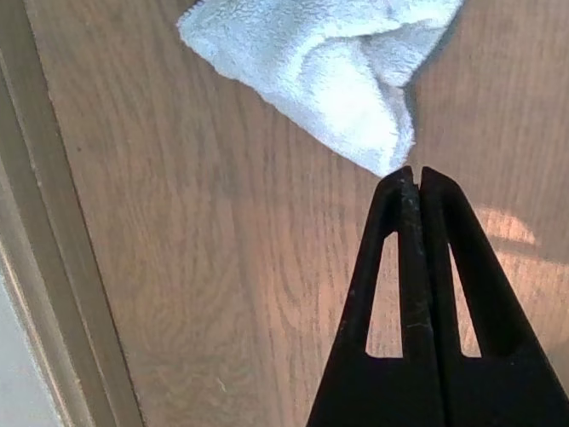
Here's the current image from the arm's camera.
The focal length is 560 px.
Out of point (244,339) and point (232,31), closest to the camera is point (232,31).
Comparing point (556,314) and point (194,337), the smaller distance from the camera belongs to point (556,314).
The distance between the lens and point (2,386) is 39.8cm.
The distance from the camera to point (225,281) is 45.3cm.
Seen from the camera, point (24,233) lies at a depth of 38.7cm.
